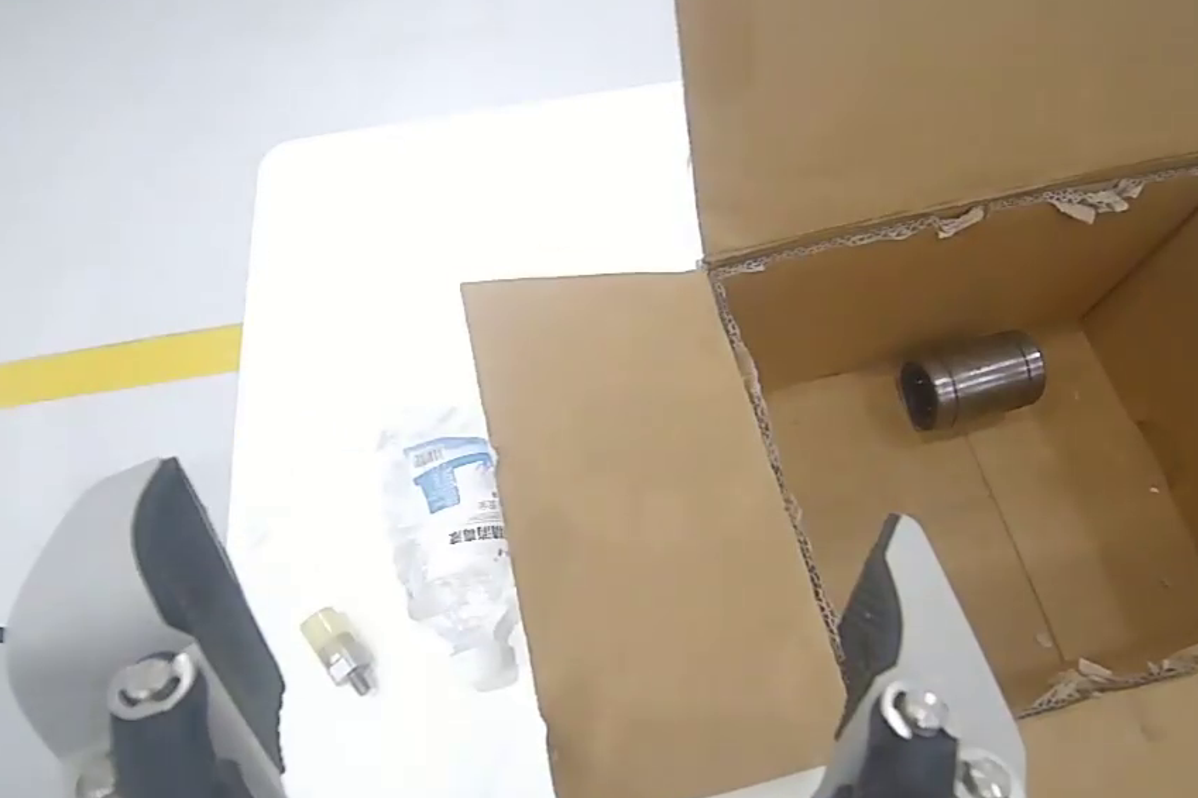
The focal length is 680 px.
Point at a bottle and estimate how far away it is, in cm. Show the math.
Position in the image: (440, 492)
Endpoints: (430, 413), (469, 681)
Size in the image = √((469 − 430)² + (681 − 413)²) = 271 px
Actual size ≈ 17.4 cm
Distance from the camera = focal length × actual size ÷ size in the image = 680 × 17.4 ÷ 271 = 43.7 cm
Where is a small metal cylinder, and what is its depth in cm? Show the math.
Position in the image: (998, 372)
Endpoints: (963, 344), (983, 415)
Size in the image = √((983 − 963)² + (415 − 344)²) = 74 px
Actual size ≈ 4.6 cm
Distance from the camera = focal length × actual size ÷ size in the image = 680 × 4.6 ÷ 74 = 42.3 cm
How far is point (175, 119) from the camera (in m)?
1.471
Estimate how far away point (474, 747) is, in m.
0.420
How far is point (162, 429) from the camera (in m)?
1.212
